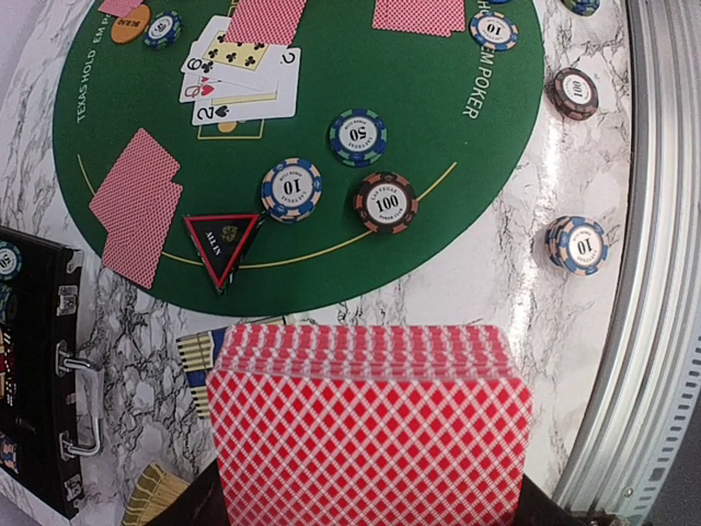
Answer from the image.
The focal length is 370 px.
true distance the dark triangle at x=221, y=237 to point x=365, y=147: 0.12 m
the dark triangle at x=221, y=237 depth value: 0.25 m
the metal rail at x=657, y=275 depth value: 0.24 m
real distance the metal rail at x=657, y=275 to point x=634, y=145: 0.11 m
depth to point x=634, y=145: 0.24 m
estimated 3D distance, point x=269, y=297 to point x=620, y=352: 0.28 m
point x=562, y=48 z distance from camera: 0.24 m
camera range to point x=581, y=158: 0.24 m
